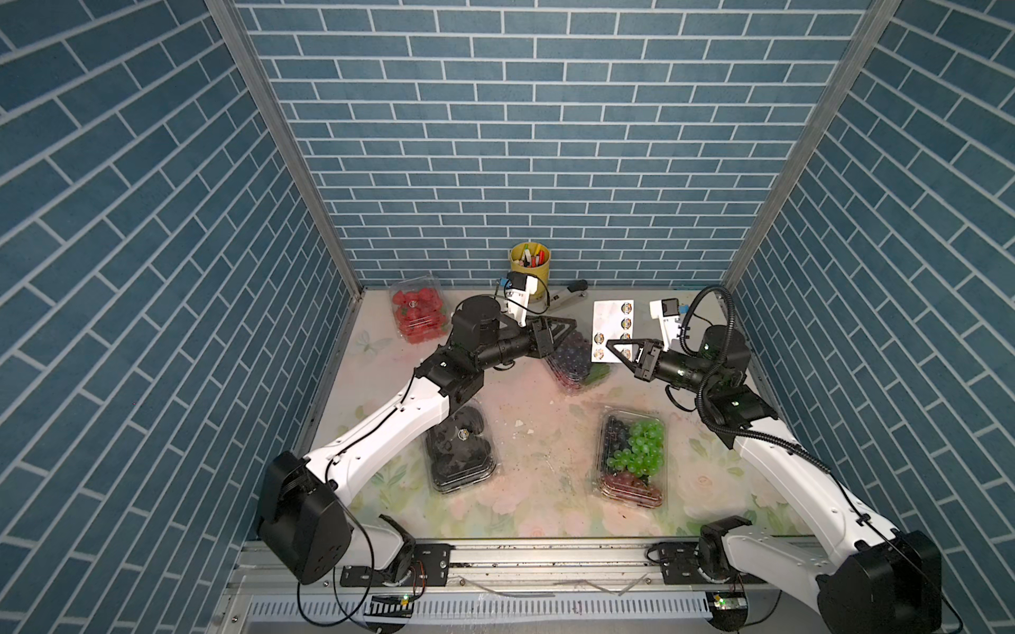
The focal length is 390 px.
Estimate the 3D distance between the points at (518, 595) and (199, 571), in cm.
55.7
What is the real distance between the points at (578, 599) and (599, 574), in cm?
5.9
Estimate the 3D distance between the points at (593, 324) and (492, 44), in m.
0.583
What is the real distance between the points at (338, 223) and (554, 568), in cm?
101.0
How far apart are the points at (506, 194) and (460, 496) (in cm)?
74.2
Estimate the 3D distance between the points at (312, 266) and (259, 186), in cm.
24.7
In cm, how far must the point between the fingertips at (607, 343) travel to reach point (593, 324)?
4.6
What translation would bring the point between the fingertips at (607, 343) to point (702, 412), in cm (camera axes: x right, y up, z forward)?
11.5, -9.7, -14.3
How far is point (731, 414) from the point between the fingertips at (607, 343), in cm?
24.2
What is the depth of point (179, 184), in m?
0.631
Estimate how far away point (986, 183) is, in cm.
56.7
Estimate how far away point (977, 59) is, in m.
0.580
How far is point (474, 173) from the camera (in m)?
0.975
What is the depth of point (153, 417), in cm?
58.7
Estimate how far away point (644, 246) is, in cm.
115.9
